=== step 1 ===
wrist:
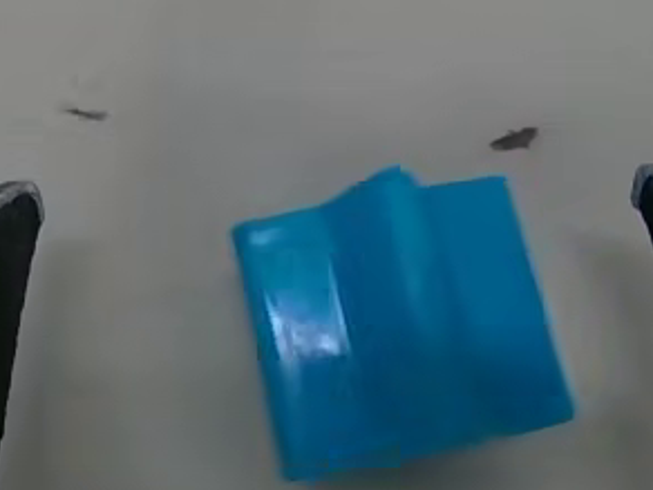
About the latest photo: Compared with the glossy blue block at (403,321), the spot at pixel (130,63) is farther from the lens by 3.0 centimetres.
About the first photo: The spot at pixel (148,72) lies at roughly 12.3 centimetres from the camera.
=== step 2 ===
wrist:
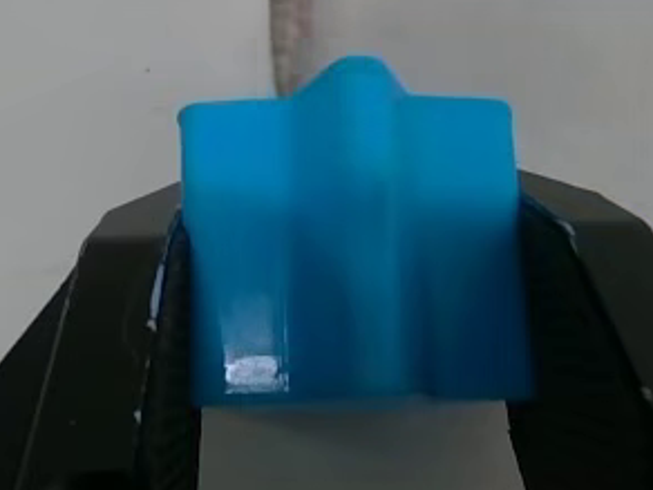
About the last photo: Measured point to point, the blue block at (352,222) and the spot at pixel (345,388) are 1.4 centimetres apart.
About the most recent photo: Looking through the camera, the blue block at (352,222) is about 7.8 centimetres away.
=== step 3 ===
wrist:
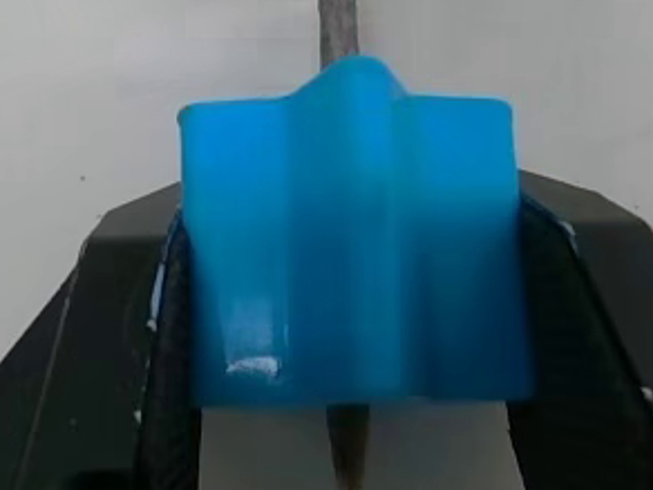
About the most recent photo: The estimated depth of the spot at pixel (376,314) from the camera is 7.5 centimetres.
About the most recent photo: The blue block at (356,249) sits 7.6 centimetres from the camera.
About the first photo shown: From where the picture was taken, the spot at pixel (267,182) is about 11.9 centimetres away.
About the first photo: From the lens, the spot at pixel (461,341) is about 9.5 centimetres away.
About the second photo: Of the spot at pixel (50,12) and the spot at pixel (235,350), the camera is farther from the spot at pixel (50,12).
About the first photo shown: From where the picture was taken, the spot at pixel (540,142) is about 12.3 centimetres away.
